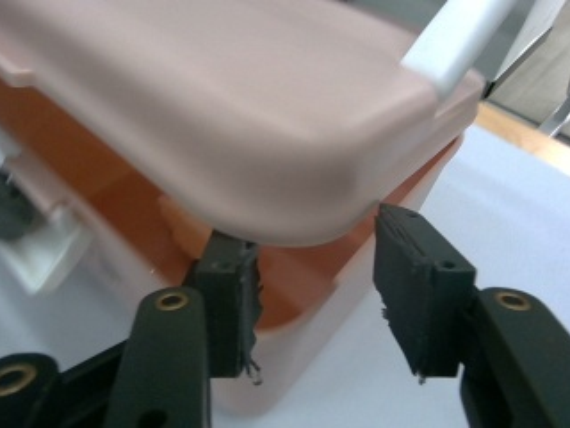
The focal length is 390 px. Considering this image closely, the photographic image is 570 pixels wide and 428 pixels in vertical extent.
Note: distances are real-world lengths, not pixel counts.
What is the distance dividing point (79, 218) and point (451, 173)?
310mm

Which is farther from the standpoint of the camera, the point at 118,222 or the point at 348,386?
the point at 118,222

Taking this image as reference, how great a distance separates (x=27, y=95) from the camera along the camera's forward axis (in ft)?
0.724

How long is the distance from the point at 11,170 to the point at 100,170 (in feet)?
0.506

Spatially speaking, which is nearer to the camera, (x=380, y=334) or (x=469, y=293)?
(x=469, y=293)

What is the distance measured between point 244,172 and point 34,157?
0.108 m

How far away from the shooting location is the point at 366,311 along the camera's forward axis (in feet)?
0.837

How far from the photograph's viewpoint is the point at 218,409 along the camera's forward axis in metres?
0.210

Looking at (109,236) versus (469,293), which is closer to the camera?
(469,293)

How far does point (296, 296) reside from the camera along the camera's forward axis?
25.6 cm

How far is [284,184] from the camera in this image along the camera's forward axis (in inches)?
3.67

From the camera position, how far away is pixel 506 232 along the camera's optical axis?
309mm

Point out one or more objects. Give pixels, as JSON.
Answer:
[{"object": "lid", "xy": [202, 107]}, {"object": "box", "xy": [300, 302]}]

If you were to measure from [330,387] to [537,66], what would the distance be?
2071mm

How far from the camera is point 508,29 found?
1422 mm

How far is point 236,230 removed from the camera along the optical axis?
9.3 cm

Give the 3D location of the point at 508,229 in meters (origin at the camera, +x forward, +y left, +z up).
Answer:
(0.312, -0.181, -0.012)

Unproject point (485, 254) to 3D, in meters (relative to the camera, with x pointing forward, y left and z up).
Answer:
(0.294, -0.153, -0.031)
